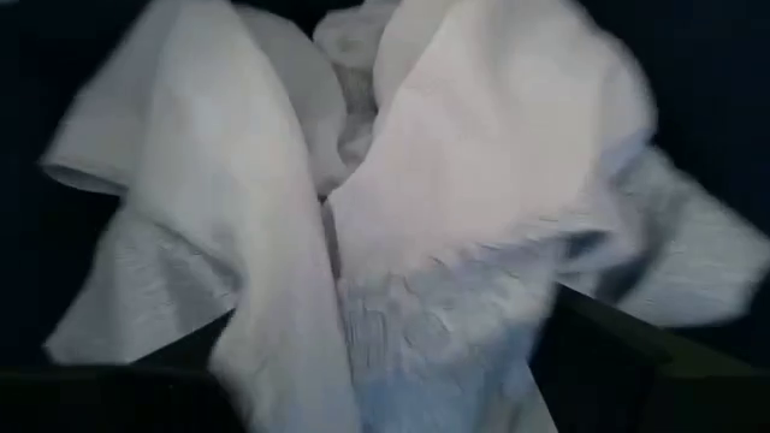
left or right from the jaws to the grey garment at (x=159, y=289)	left
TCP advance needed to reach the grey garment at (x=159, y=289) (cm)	1.5
